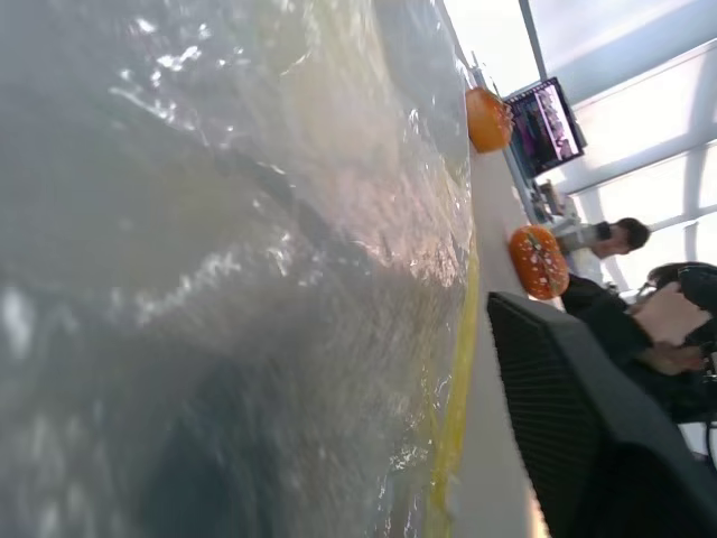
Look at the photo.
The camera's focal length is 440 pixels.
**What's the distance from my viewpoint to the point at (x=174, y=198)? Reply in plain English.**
Close to 89 mm.

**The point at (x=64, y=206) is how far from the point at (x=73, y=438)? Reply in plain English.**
That's roughly 38 mm.

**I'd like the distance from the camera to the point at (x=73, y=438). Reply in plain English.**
Maybe 66 mm.

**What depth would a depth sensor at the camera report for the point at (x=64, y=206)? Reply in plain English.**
Somewhere near 75 mm.

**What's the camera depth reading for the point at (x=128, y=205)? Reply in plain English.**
85 mm, roughly.

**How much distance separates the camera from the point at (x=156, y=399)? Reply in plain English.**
Roughly 79 mm.

